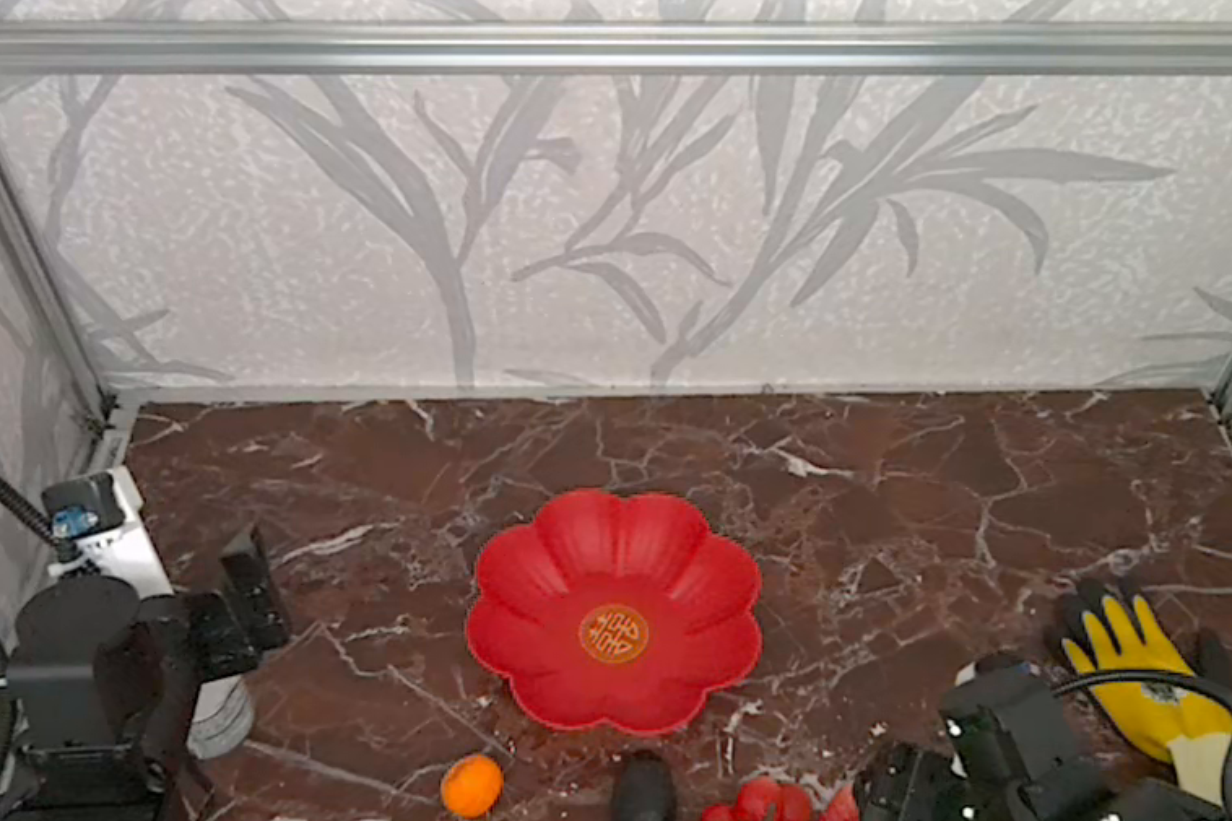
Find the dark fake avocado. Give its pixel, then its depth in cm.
(644, 787), 92.6 cm
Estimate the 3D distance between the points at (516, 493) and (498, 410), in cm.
11.4
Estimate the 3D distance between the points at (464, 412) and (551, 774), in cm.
41.8
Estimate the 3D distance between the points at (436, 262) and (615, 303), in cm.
18.1
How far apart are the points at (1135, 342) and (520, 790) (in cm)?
78.6
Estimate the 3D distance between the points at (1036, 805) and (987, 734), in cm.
4.7
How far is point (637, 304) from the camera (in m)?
1.200
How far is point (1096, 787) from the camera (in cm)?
68.9
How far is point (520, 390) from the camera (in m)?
1.269
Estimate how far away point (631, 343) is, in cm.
123.7
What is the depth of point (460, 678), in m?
1.029
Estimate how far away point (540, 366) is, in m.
1.255
